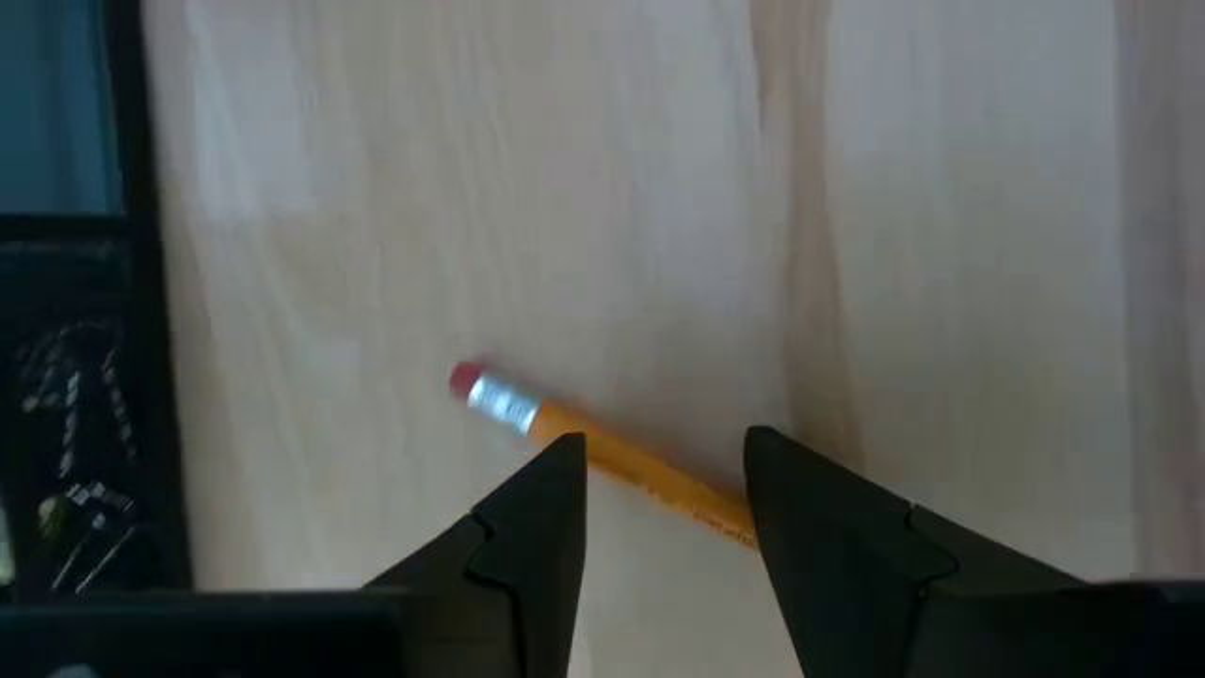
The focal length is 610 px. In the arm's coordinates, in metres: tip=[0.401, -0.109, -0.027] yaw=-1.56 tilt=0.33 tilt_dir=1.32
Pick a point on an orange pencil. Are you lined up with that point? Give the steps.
Orange pencil: at (612, 452)
Spot straight below the gripper: (663, 452)
Error right in the picture ≈ -0.003 m
Error up in the picture ≈ 0.009 m
Picture right, in the arm's axes = (cos(yaw), sin(yaw)) = (cos(-1.56), sin(-1.56)) = (0.011, -1.000)
Picture up, in the arm's axes = (-sin(yaw), cos(yaw)) = (1.000, 0.011)
Move = error right × picture right + error up × picture up = -0.003 × (0.011, -1.000) + 0.009 × (1.000, 0.011) = (0.009, 0.003) m
Target = tip + move = (0.401, -0.109) + (0.009, 0.003) = (0.410, -0.106) m
Length of the move = √(0.009² + 0.003²) = 0.009 m
Lined up (within 0.02 m)? 0.009 < 0.02, so yes
